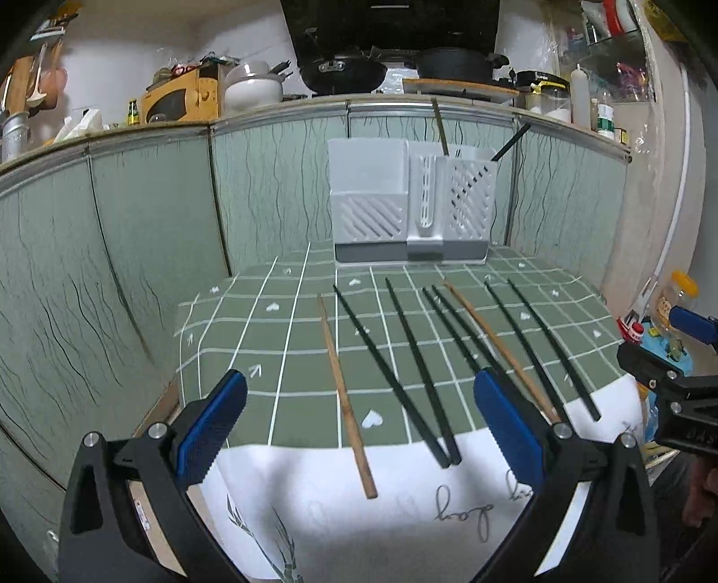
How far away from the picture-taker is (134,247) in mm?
492

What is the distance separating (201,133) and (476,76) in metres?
0.915

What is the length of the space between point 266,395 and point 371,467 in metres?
0.101

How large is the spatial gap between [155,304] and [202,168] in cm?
44.0

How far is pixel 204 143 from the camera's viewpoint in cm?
67.1

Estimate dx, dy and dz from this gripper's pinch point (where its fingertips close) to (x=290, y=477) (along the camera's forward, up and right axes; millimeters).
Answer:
(12, -78, -42)

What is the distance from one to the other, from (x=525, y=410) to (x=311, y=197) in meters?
0.767

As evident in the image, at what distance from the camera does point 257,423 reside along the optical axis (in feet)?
0.585

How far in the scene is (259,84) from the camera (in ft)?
1.935

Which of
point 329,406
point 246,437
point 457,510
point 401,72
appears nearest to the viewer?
point 457,510

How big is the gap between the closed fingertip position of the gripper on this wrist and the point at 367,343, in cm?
12.5

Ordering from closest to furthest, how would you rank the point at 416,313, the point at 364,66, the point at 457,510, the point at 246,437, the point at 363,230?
the point at 457,510 → the point at 246,437 → the point at 416,313 → the point at 363,230 → the point at 364,66

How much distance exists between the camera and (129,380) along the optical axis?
0.481 m

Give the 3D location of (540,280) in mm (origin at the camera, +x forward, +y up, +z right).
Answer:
(367, 25, 286)

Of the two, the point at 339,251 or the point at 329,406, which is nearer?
the point at 329,406

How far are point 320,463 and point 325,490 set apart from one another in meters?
0.020

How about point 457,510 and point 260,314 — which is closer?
point 457,510

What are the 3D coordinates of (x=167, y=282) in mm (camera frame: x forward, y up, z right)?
(623, 39, -523)

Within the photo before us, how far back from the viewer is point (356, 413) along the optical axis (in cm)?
19.2

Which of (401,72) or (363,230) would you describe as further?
(401,72)

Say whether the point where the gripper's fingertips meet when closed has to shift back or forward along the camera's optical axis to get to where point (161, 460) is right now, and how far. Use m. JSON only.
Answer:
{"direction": "back", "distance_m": 0.081}

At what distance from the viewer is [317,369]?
22.9 centimetres

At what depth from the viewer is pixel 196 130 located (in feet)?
2.028

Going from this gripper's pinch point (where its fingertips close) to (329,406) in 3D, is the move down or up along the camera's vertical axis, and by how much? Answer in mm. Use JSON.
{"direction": "down", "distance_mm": 48}

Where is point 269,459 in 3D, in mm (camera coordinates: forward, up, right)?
(153, -108, -59)

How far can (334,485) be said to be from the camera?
0.138m

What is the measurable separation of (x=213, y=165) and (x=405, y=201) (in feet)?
2.339
